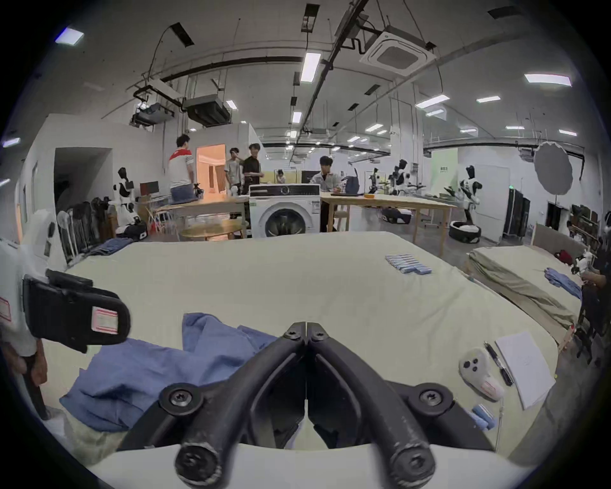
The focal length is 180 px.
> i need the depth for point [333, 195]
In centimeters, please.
166.6 centimeters.
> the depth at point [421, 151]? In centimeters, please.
531.5 centimeters.
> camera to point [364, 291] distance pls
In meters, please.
0.503 meters.
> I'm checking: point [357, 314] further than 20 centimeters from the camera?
Yep.
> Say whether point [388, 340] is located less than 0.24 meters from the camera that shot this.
Nope.
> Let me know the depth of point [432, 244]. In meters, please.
2.725 meters.
